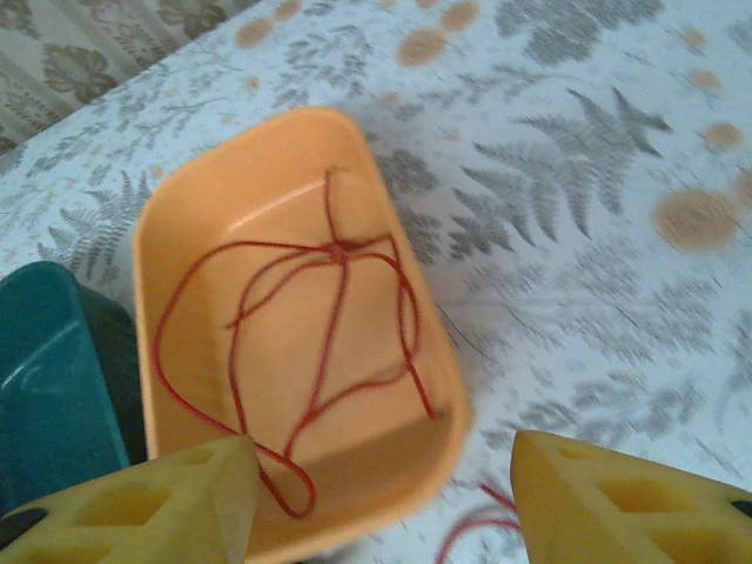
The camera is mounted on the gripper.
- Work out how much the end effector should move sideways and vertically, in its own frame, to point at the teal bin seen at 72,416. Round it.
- left by 23 centimeters, then down by 16 centimeters
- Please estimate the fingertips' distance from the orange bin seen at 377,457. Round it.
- 18 centimeters
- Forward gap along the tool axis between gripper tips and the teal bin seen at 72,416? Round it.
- 19 centimeters
